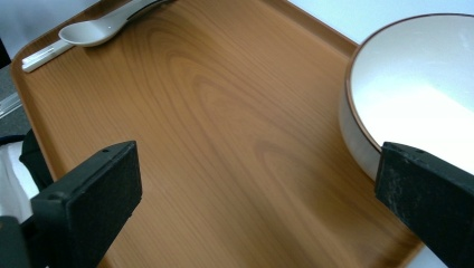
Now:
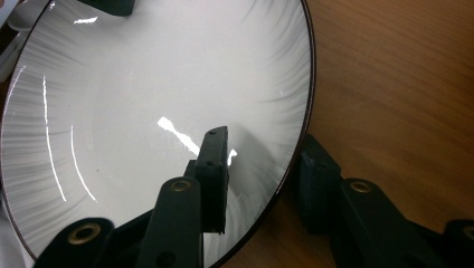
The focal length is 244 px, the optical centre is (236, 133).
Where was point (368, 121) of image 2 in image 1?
[281, 140]
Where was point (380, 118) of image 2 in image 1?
[287, 140]
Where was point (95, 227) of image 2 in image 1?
on the gripper
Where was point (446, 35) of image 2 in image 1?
[323, 106]
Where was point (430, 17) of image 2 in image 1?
[318, 96]
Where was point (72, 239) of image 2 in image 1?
on the gripper
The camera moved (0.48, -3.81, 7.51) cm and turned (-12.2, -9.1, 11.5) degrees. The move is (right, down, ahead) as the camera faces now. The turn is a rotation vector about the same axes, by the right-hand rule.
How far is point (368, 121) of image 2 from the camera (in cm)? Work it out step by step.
Same point in image 1: (281, 140)
Lens distortion: small
With the camera's turn undone = (281, 140) rotated by (12.2, 9.1, -11.5) degrees = (319, 73)
Parallax in x = 319 - 368 = -49 px
Pixels from centre = 319 - 236 = 83 px
Depth = (focal length * move right - pixels from centre * move ahead) / parallax = (244 * 0.48 - 83 * 7.51) / (-49) = (117.12 - 623.33) / (-49) = -506.21 / (-49) = 10.3 cm
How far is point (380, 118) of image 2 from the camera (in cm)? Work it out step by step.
Same point in image 1: (287, 140)
Lens distortion: small
With the camera's turn undone = (287, 140) rotated by (12.2, 9.1, -11.5) degrees = (326, 72)
Parallax in x = 326 - 380 = -54 px
Pixels from centre = 326 - 236 = 90 px
Depth = (focal length * move right - pixels from centre * move ahead) / parallax = (244 * 0.48 - 90 * 7.51) / (-54) = (117.12 - 675.9) / (-54) = -558.78 / (-54) = 10.3 cm
